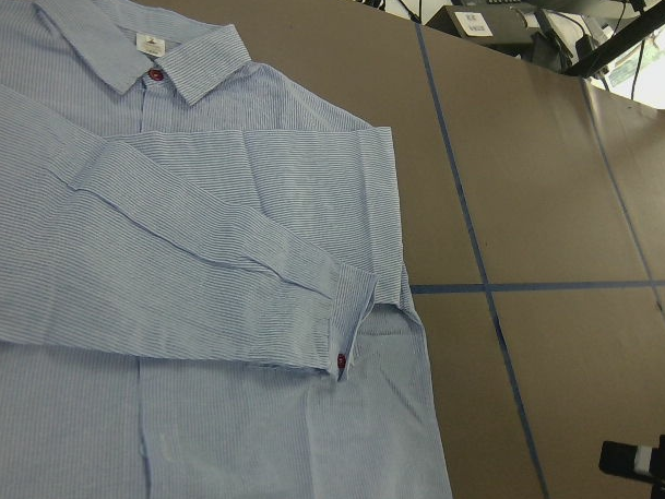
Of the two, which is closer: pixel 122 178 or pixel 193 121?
pixel 122 178

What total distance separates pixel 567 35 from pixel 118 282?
1192mm

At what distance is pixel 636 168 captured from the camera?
0.96 meters

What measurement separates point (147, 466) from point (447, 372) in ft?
1.01

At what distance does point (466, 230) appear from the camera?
630 mm

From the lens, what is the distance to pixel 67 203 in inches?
15.07

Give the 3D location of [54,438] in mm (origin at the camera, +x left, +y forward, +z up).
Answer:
(182, 328, -123)

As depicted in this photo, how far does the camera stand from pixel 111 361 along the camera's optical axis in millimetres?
364

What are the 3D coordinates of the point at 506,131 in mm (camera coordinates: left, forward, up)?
(-260, 763, 177)

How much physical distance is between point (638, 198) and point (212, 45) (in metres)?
0.80

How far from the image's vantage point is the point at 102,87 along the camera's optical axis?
1.436 ft

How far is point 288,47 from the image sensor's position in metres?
0.58

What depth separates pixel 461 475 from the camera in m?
0.49

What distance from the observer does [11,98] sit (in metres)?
0.39

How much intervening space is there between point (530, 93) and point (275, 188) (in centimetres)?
55.6

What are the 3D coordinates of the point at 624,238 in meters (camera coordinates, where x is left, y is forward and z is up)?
(-0.479, 0.836, 0.018)

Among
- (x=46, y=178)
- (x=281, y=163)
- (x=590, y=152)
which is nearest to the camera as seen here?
(x=46, y=178)

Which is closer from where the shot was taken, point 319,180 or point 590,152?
point 319,180

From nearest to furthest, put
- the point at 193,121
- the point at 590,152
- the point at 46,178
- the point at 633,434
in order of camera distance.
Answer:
the point at 46,178 → the point at 193,121 → the point at 633,434 → the point at 590,152

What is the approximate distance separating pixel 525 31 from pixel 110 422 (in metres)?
1.02

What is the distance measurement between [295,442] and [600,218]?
0.65 m

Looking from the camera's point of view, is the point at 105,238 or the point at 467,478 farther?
the point at 467,478

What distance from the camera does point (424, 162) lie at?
63.5 centimetres
